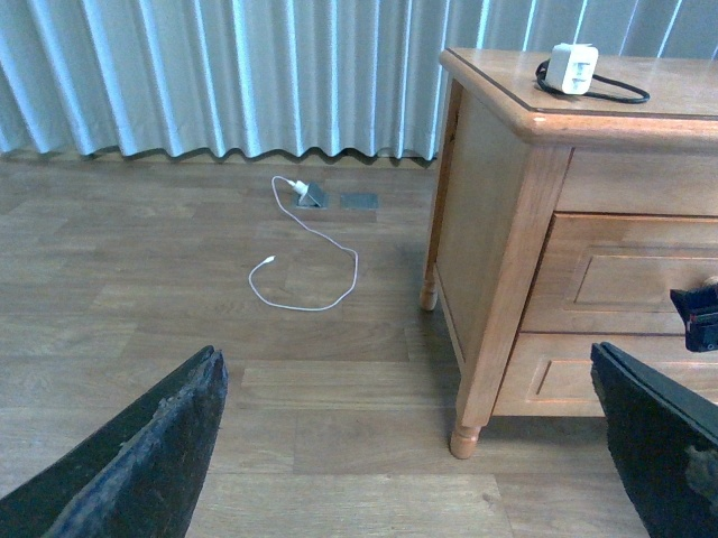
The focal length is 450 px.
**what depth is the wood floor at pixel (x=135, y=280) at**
roughly 108.0 cm

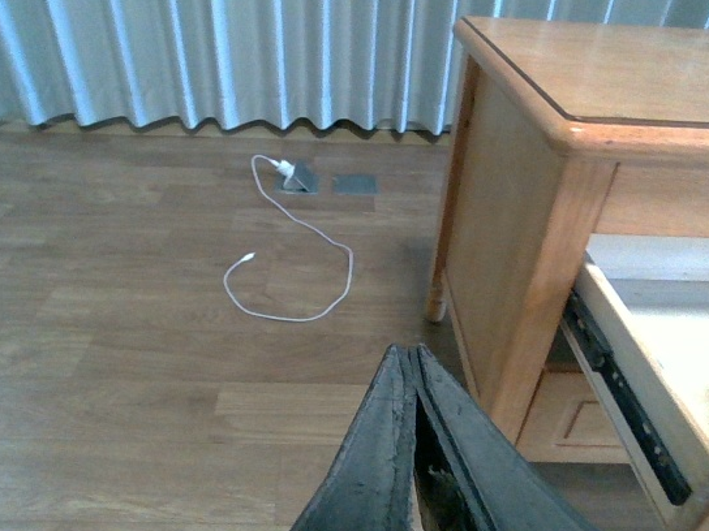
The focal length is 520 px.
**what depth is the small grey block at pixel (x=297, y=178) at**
roughly 149.0 cm

